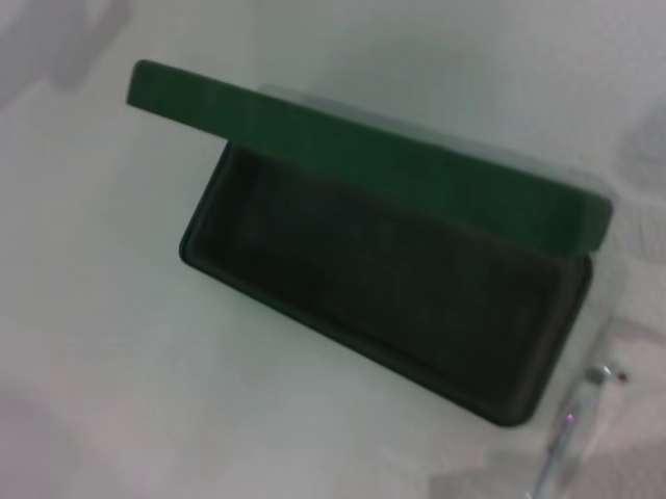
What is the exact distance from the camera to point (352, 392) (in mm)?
246

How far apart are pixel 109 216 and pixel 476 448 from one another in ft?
0.70

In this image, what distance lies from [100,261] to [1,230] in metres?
0.08

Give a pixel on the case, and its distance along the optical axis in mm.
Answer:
(395, 301), 240 mm

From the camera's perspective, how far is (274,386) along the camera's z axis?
261 millimetres

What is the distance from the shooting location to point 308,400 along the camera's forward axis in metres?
0.25

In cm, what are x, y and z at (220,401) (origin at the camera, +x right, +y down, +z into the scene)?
(-5.2, 6.4, 27.1)

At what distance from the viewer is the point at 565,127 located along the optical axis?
0.23m

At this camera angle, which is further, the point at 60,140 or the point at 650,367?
the point at 60,140

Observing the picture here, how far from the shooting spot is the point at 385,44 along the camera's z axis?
0.895ft

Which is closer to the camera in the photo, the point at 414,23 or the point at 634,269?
the point at 634,269

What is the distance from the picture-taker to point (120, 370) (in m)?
0.30

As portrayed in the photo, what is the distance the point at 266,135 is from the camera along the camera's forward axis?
0.640 feet

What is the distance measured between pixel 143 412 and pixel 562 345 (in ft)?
0.60

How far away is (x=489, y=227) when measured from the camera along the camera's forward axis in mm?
167

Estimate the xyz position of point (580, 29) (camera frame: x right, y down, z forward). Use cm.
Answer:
(9.0, -8.3, 23.8)

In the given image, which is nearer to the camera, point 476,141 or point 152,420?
point 476,141

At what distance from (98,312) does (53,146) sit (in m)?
0.11
